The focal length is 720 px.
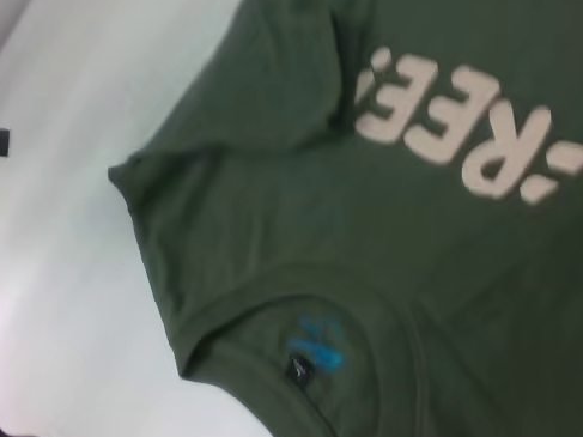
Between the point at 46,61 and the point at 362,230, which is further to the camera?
the point at 46,61

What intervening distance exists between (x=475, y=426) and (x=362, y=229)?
0.408 feet

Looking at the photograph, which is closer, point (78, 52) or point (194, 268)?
point (194, 268)

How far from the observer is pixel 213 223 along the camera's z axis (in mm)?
480

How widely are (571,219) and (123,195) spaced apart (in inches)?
12.97

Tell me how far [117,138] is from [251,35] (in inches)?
6.93

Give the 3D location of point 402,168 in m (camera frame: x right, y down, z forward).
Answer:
(0.061, -0.028, 0.400)

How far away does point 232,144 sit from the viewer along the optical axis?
48.2 cm

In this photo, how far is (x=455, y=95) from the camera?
396mm

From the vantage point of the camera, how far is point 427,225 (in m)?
0.375

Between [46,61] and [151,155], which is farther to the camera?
[46,61]

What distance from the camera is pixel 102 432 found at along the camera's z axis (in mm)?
480

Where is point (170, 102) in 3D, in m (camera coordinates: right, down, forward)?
(-0.099, -0.095, 0.591)

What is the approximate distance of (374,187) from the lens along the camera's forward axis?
0.407m

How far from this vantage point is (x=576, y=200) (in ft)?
1.083

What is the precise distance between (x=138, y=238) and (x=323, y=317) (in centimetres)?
18.8

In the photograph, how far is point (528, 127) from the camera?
0.360m
